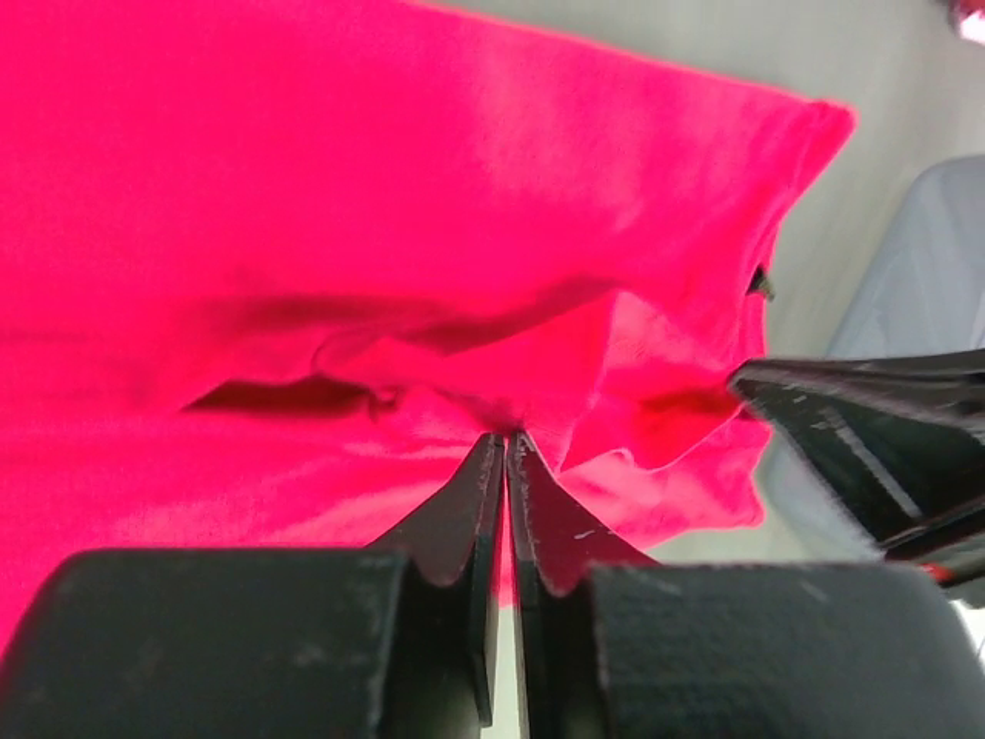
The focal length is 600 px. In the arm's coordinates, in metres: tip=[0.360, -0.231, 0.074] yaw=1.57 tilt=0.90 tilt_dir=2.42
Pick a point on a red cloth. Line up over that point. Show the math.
Red cloth: pixel (319, 239)
Spot straight below the gripper: (423, 412)
Gap right in the picture ≈ -0.025 m
Gap up in the picture ≈ 0.051 m
Picture right, in the arm's axes = (cos(yaw), sin(yaw)) = (cos(1.57), sin(1.57)) = (0.001, 1.000)
Picture up, in the arm's axes = (-sin(yaw), cos(yaw)) = (-1.000, 0.001)
Move = gap right × picture right + gap up × picture up = -0.025 × (0.001, 1.000) + 0.051 × (-1.000, 0.001) = (-0.051, -0.025) m
New position = tip + move = (0.360, -0.231) + (-0.051, -0.025) = (0.309, -0.256) m
Distance to move = √((-0.051)² + (-0.025)²) = 0.057 m
Already lined up (within 0.02 m)? 0.057 ≥ 0.02, so no
